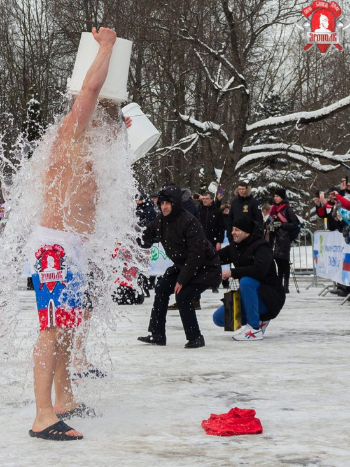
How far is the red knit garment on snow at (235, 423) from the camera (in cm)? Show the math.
Edges: (201, 424), (259, 419)
Physical size ≈ 31.8 cm
Size in pixels = sqrt((259 - 201)^2 + (424 - 419)^2) = 58 px
Focal length ≈ 790 px
Depth = focal length * physical size / size in pixels = 790 * 31.8 / 58 = 433.1 cm
